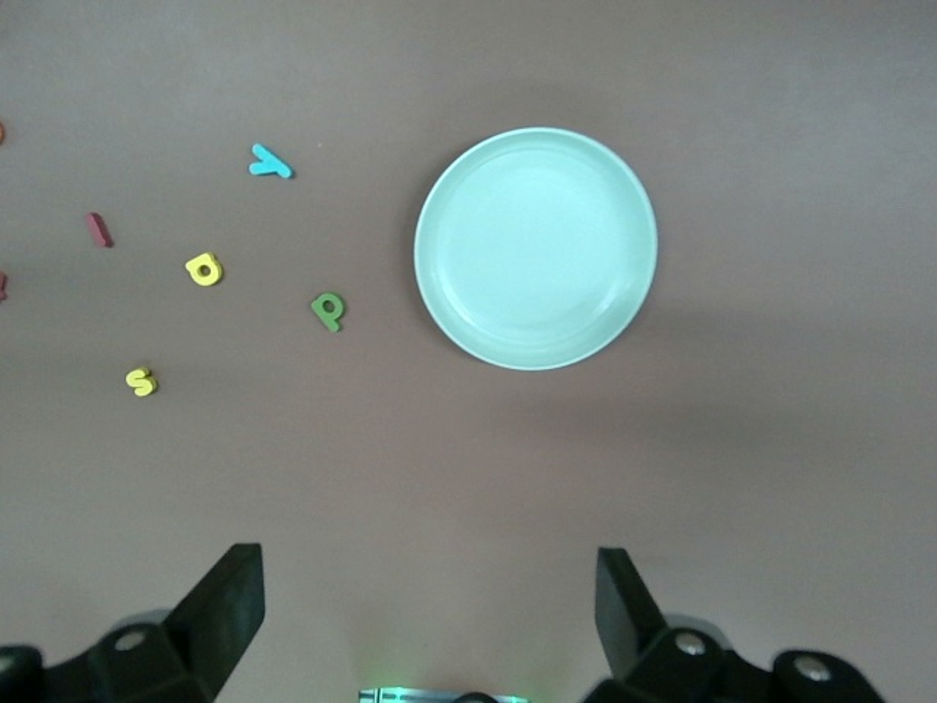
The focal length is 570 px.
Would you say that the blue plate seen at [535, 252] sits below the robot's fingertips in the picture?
no
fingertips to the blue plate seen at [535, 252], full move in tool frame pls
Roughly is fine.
7 cm right; 11 cm up; 33 cm forward
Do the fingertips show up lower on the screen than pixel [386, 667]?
no
